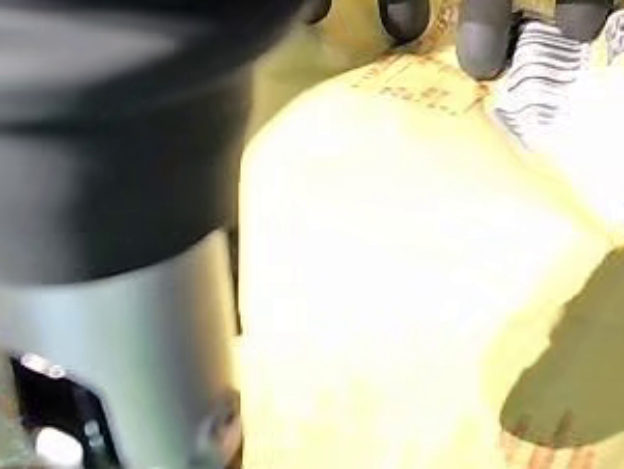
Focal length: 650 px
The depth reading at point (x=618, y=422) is 137 millimeters.
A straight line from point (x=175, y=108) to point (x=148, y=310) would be 23 millimeters long.
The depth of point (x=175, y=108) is 60 millimeters.
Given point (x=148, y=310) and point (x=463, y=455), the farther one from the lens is point (x=463, y=455).
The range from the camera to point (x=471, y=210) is 151 millimeters.
